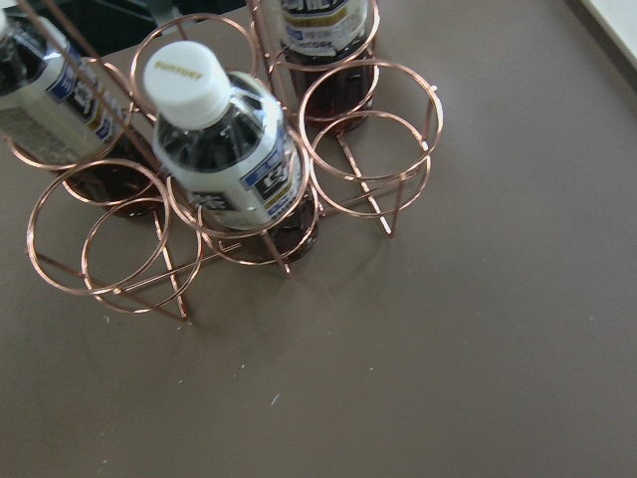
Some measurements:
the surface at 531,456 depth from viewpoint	32 cm.
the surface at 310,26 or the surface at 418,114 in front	The surface at 310,26.
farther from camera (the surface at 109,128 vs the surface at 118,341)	The surface at 118,341.
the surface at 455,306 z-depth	35 cm.
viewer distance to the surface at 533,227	37 cm.
